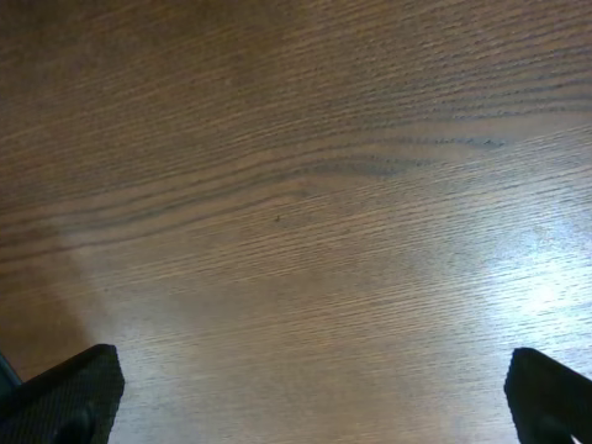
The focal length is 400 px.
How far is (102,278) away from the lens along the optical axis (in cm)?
24.0

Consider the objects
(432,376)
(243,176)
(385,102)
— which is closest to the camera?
(385,102)

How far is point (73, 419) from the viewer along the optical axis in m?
0.080

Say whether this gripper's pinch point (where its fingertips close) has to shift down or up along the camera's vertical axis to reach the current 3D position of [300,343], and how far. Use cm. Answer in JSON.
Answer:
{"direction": "down", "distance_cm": 3.9}

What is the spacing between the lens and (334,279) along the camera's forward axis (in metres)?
0.222

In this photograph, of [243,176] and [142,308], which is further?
[142,308]

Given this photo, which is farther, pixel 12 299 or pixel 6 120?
pixel 12 299

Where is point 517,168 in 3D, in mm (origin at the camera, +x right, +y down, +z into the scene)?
(106, -26, 187)

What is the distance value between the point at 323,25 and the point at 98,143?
0.126 m

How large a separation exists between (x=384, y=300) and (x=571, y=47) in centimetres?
14.9

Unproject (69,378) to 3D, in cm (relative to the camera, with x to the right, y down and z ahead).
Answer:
(-4.3, 3.0, 7.8)

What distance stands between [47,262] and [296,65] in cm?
18.4

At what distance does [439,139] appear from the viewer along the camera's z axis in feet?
0.609

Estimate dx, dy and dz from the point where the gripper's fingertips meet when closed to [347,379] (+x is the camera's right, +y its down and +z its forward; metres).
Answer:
(0.028, 0.065, 0.156)

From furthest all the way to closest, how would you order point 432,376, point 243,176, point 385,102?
point 432,376, point 243,176, point 385,102

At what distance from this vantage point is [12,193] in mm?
224

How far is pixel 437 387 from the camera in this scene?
24.5 centimetres

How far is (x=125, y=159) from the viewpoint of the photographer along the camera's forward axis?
208mm

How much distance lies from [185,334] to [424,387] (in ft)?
0.501

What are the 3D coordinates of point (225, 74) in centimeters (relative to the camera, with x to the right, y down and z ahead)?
(-3.2, -6.8, 18.6)

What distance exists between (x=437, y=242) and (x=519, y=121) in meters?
0.070

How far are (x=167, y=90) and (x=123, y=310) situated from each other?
0.136 metres

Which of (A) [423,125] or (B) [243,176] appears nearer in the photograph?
(A) [423,125]

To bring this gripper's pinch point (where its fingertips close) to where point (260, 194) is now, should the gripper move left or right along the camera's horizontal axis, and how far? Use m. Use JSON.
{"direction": "left", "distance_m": 0.022}

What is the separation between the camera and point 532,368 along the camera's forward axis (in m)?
0.082

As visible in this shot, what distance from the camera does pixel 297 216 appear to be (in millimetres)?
210

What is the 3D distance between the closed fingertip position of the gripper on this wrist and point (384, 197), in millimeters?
122
